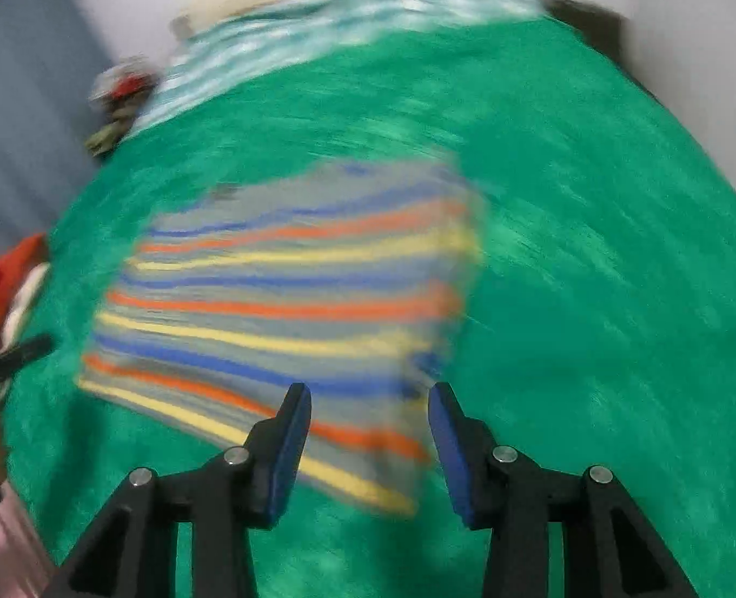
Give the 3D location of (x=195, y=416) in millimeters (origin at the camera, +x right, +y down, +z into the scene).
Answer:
(-132, 90, 219)

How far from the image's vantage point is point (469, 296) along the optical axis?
207mm

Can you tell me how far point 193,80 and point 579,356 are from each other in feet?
5.683

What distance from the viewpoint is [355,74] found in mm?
545

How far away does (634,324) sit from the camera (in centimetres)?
15.3

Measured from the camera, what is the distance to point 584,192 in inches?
8.49

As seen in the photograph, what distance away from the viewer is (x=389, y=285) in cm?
23.2

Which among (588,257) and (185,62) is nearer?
(588,257)

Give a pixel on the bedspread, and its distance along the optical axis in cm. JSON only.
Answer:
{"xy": [605, 258], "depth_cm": 18.2}

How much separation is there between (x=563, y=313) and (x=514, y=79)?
384 millimetres

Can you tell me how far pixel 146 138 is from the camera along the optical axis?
98.7cm

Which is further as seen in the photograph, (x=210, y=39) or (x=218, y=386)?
(x=210, y=39)

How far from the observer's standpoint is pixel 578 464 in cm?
13.1

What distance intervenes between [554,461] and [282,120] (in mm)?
578

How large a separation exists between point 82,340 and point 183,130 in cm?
70.9

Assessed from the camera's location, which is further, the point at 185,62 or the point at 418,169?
the point at 185,62

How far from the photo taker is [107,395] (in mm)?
263

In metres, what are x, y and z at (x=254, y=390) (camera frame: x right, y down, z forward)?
(-0.079, 0.064, 0.217)
